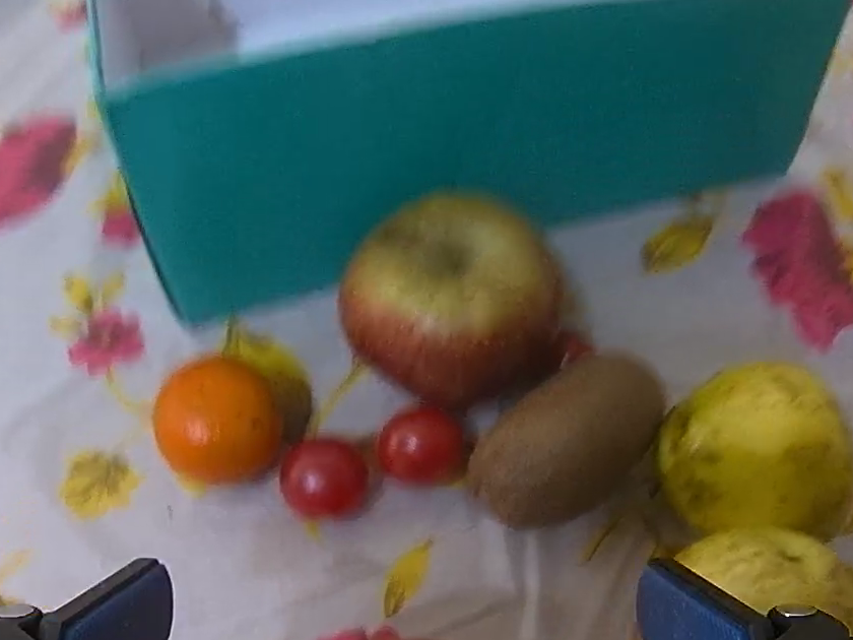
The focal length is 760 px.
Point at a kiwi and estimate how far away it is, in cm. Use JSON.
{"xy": [553, 456], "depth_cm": 20.5}
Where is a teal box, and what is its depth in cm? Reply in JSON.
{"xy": [565, 25], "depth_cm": 21.1}
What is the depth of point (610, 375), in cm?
21.7
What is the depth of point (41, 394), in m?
0.262
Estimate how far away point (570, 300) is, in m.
0.280
